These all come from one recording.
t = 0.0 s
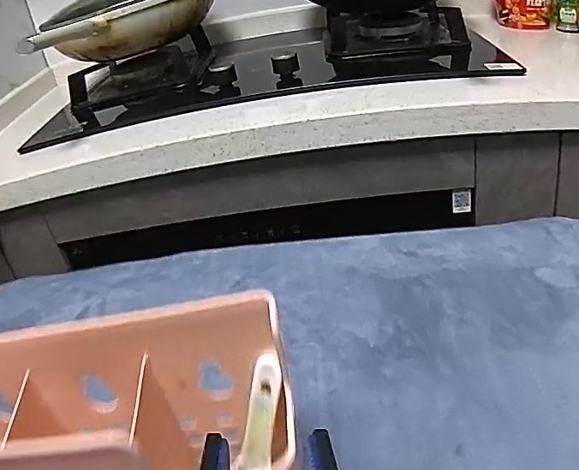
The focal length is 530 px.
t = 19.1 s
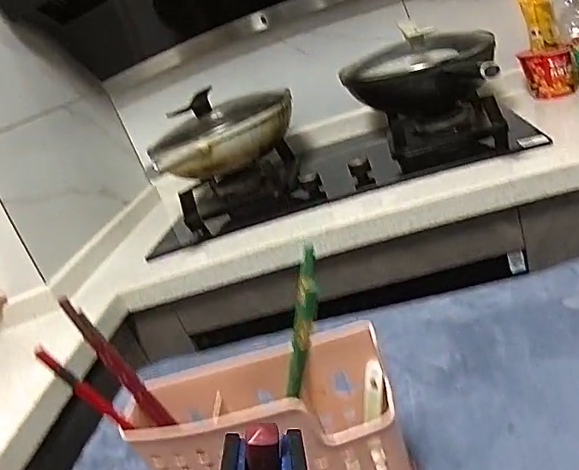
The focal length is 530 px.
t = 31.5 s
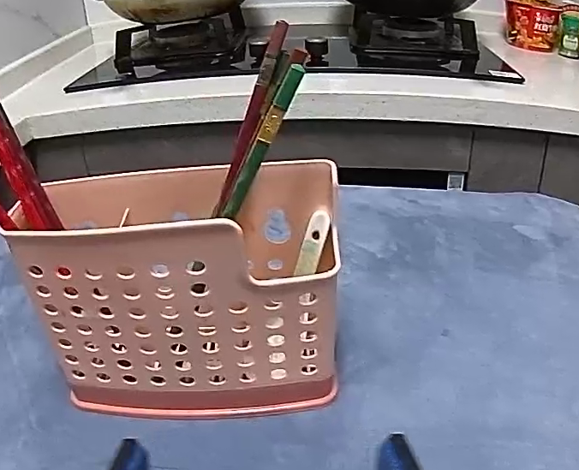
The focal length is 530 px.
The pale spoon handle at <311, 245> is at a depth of 32 centimetres.
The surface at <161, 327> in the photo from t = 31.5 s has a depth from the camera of 29 centimetres.
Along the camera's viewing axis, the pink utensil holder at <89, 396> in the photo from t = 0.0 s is 24 centimetres out.
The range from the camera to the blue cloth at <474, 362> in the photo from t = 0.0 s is 34 centimetres.
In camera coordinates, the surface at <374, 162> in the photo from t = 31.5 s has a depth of 77 centimetres.
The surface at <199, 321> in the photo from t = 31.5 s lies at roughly 29 centimetres from the camera.
